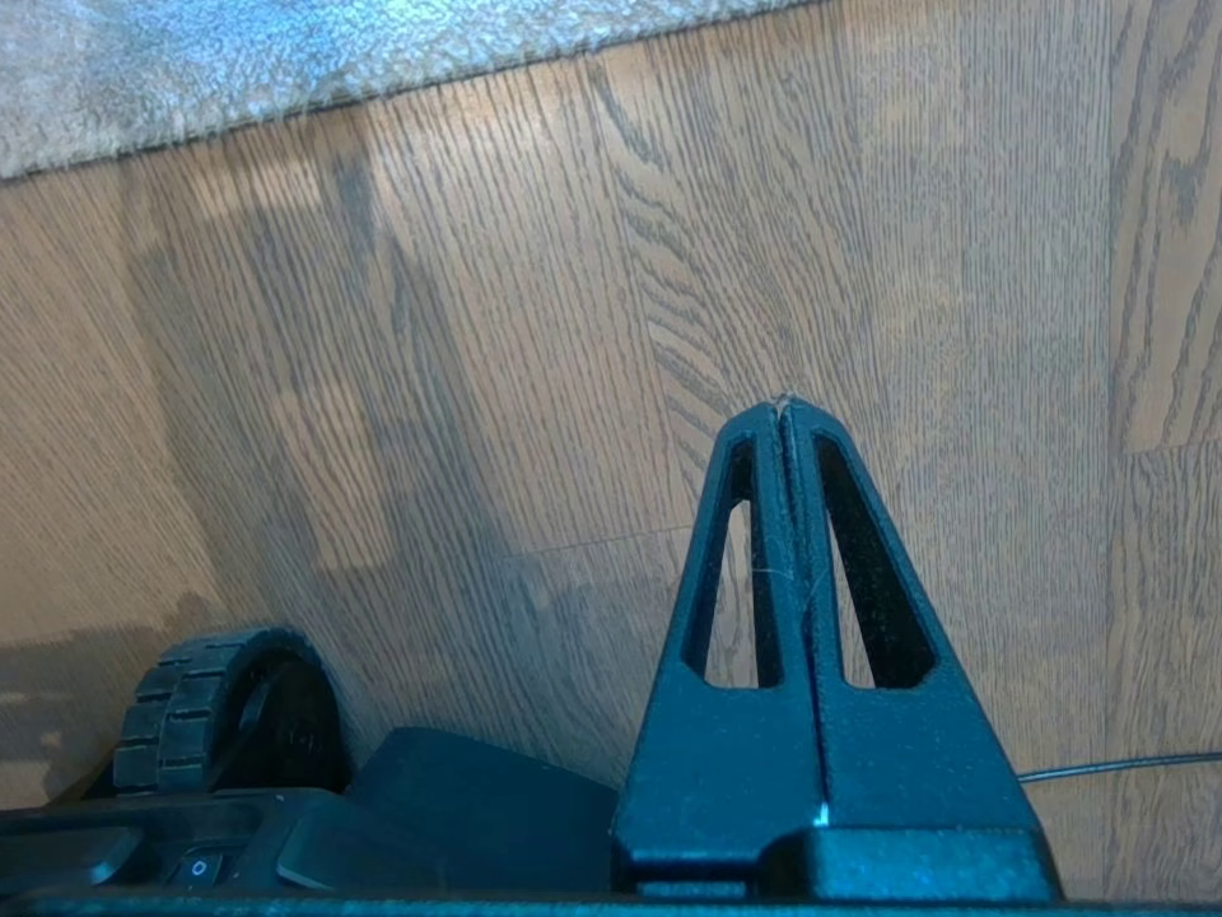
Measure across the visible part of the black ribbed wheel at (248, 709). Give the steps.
Physical size ≈ 12.3 cm
Endpoints: (126, 713), (336, 707)
Size in pixels = sqrt((336 - 126)^2 + (713 - 707)^2) = 210 px
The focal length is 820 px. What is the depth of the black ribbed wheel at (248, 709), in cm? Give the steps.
Distance = focal length * physical size / size in pixels = 820 * 12.3 / 210 = 48.0 cm
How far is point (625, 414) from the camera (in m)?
0.48
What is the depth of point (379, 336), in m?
0.46
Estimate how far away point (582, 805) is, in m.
0.55
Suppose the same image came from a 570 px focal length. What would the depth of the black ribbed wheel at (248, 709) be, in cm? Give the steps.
Distance = focal length * physical size / size in pixels = 570 * 12.3 / 210 = 33.4 cm
